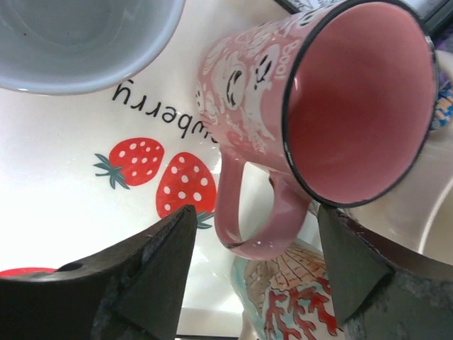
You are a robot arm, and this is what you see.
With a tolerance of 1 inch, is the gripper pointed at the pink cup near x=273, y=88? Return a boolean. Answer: False
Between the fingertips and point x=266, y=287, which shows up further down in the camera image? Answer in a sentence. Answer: Point x=266, y=287 is further down in the camera image.
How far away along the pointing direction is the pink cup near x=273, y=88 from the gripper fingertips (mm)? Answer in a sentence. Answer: The approach-axis offset between the TCP and the pink cup near x=273, y=88 is 15 millimeters.
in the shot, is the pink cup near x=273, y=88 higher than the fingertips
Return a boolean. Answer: True.
